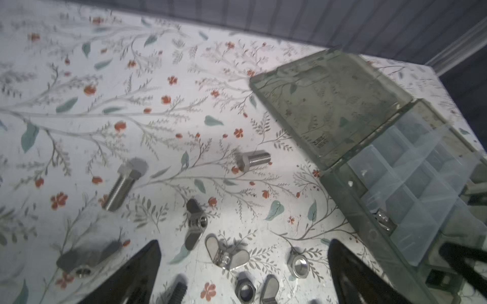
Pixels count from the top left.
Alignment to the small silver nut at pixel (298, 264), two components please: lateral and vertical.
7.2 centimeters to the right and 13.1 centimeters down.
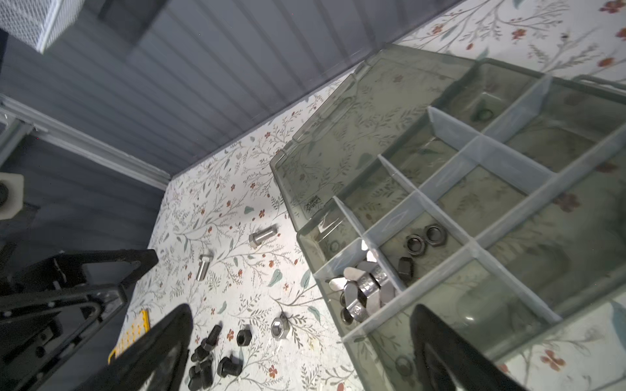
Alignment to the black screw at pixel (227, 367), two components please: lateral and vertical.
10.9 centimeters to the left and 28.1 centimeters down.
